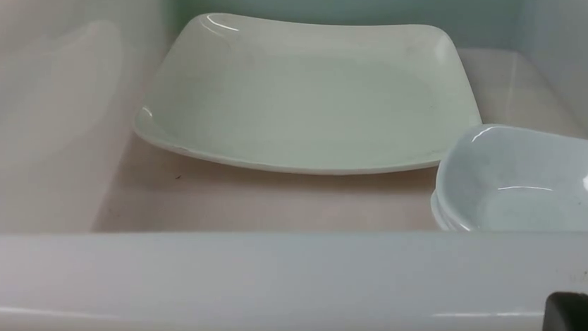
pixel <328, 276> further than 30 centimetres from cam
no
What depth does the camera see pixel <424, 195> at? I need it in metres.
Roughly 0.401 metres from the viewpoint.
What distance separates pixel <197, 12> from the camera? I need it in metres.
Looks like 0.598 metres.
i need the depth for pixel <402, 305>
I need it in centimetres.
About 12.7 centimetres from the camera.
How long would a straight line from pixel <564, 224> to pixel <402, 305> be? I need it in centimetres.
Just about 25.1 centimetres.
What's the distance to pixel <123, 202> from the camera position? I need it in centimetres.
That's 39.6 centimetres.
